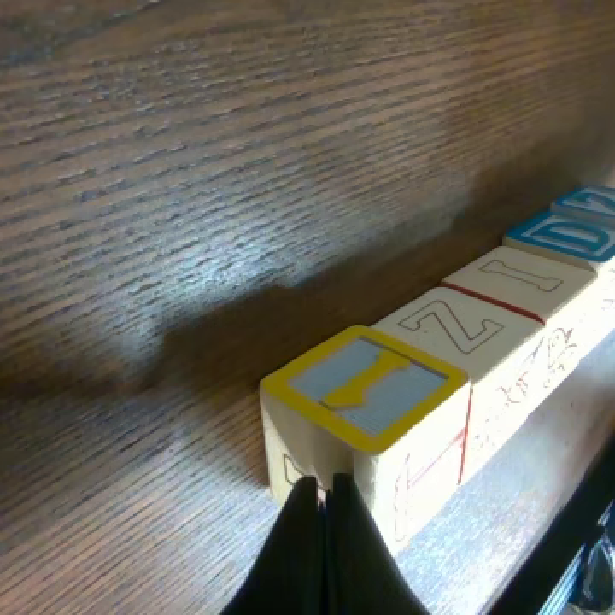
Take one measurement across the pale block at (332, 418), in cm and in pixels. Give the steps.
Physical size ≈ 4.1 cm
Edge pixels: (262, 390), (459, 468)
Size in the image = √((459 - 262)² + (468 - 390)²) = 212 px
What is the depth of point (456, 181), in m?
0.130
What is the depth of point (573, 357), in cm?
14.1
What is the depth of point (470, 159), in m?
0.131
